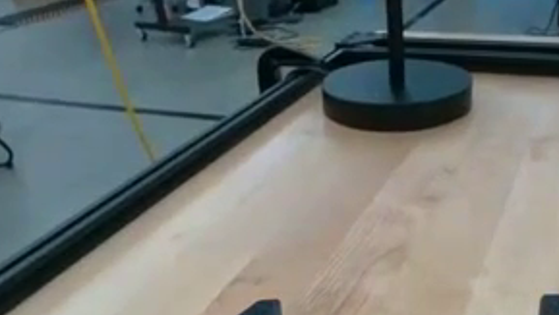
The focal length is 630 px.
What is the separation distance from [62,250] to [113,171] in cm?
223.0

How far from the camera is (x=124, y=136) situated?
2917 millimetres

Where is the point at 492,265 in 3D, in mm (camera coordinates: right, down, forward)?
(127, 64, 358)

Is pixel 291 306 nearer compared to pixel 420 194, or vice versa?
pixel 291 306

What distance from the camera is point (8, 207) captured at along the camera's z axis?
7.803 feet

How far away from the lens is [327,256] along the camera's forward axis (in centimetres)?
39.0

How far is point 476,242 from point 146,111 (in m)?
2.899

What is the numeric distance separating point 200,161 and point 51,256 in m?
0.161

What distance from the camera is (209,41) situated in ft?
14.231

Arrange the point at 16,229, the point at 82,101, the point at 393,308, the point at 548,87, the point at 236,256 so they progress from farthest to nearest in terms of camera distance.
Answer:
the point at 82,101 > the point at 16,229 > the point at 548,87 > the point at 236,256 > the point at 393,308

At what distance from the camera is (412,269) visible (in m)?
0.364

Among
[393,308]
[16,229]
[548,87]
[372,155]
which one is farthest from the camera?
[16,229]

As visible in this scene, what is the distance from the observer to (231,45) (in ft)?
13.878

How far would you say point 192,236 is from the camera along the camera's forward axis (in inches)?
17.10

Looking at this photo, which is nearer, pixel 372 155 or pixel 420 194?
pixel 420 194

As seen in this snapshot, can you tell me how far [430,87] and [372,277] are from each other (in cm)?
28.1

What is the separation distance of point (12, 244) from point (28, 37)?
127.65 inches

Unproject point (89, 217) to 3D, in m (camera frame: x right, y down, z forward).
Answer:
(-0.128, 0.042, 0.443)

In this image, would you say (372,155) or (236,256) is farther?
(372,155)

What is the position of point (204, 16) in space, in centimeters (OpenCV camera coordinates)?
(-50.5, -96.6, 450.9)

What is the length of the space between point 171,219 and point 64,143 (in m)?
2.610

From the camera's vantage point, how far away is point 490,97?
2.023 feet

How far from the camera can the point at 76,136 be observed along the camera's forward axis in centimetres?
298.2
